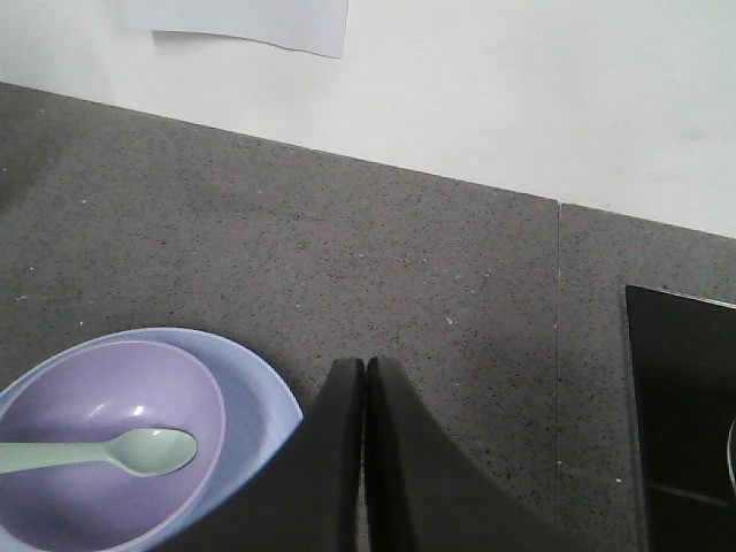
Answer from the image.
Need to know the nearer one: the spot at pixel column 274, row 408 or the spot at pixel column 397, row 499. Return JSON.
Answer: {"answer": "spot at pixel column 397, row 499"}
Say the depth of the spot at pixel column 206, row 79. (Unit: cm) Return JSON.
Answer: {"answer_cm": 60}
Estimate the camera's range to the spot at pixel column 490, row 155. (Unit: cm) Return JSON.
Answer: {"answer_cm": 58}
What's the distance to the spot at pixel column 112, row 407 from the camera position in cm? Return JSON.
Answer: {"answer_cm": 39}
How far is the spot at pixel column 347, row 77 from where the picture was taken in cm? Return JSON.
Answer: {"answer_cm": 56}
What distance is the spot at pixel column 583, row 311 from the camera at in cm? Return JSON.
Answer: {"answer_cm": 50}
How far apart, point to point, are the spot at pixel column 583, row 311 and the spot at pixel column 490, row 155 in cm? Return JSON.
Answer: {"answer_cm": 18}
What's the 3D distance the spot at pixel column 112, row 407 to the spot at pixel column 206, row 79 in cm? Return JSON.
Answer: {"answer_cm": 36}
